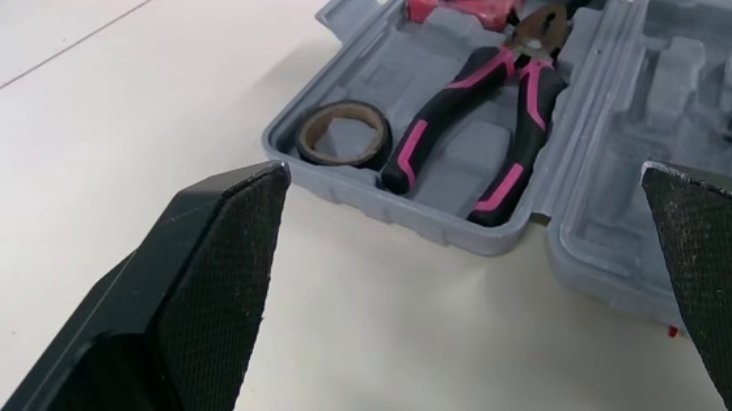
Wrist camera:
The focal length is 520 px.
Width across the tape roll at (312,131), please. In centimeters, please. approximately 4.3 centimeters
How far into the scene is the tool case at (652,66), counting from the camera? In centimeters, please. approximately 26.2 centimeters
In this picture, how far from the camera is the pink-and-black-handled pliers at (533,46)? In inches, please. approximately 10.7 inches
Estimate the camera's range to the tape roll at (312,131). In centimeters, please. approximately 24.0 centimeters
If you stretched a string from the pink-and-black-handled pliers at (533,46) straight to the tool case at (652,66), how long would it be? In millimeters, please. approximately 61 millimeters
